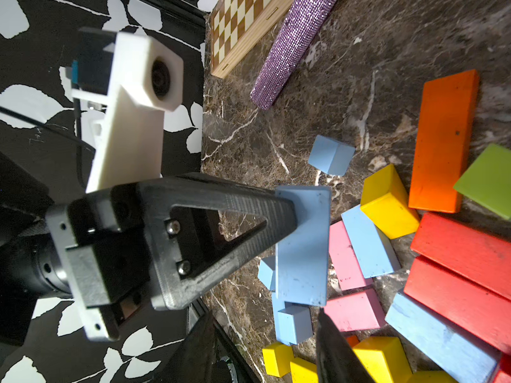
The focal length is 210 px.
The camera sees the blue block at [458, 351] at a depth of 144 mm.
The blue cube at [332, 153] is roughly 41 mm across.
